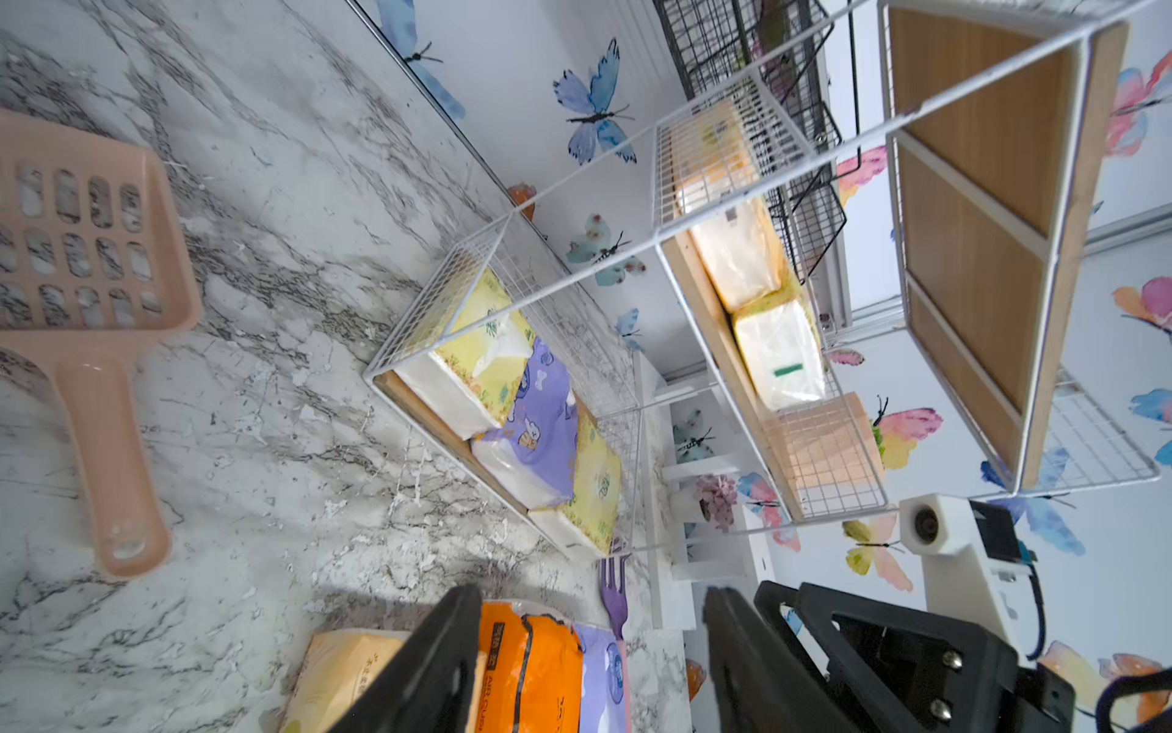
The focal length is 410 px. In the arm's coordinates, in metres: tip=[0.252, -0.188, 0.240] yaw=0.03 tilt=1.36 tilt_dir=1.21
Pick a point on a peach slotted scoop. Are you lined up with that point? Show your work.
Peach slotted scoop: at (104, 245)
Going straight down, the gripper lands at: (151, 659)
Error right in the picture ≈ -0.103 m
Error up in the picture ≈ 0.152 m
Picture right, in the arm's axes = (cos(yaw), sin(yaw)) = (cos(0.03), sin(0.03)) = (1.000, 0.030)
Picture up, in the arm's axes = (-sin(yaw), cos(yaw)) = (-0.030, 1.000)
Move = error right × picture right + error up × picture up = -0.103 × (1.000, 0.030) + 0.152 × (-0.030, 1.000) = (-0.108, 0.149) m
Goal = tip + move = (0.252, -0.188) + (-0.108, 0.149) = (0.144, -0.039) m
Length of the move = √((-0.108)² + 0.149²) = 0.184 m
Lined up (within 0.02 m)? 0.184 ≥ 0.02, so no
